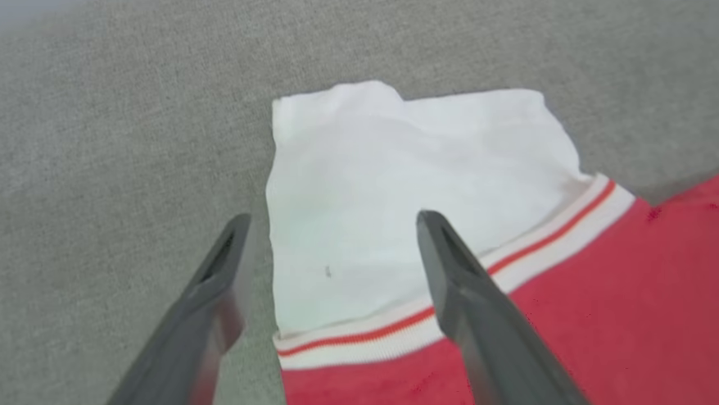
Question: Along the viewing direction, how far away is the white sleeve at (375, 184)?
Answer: It's about 204 mm away.

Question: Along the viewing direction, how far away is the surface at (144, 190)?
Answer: It's about 209 mm away.

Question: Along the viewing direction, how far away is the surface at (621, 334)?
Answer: It's about 196 mm away.

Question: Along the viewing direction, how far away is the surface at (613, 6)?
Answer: It's about 234 mm away.

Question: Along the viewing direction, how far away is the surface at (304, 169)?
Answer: It's about 208 mm away.

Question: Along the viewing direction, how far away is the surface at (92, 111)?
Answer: It's about 217 mm away.

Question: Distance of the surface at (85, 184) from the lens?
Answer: That's 210 mm.

